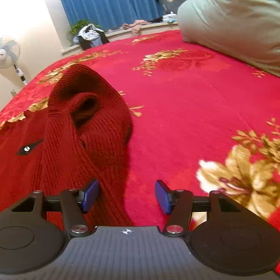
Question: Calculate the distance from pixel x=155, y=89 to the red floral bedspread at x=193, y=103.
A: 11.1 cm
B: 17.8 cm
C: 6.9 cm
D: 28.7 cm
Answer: A

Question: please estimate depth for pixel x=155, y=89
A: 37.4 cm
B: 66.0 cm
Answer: A

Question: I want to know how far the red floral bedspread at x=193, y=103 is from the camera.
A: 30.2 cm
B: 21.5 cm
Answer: A

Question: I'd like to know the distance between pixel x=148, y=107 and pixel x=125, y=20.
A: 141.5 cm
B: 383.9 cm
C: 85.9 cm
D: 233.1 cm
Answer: D

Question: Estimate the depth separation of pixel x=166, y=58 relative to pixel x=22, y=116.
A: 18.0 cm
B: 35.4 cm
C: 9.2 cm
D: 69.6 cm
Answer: C

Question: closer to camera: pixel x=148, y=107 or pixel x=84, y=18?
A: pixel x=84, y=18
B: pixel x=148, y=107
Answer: B

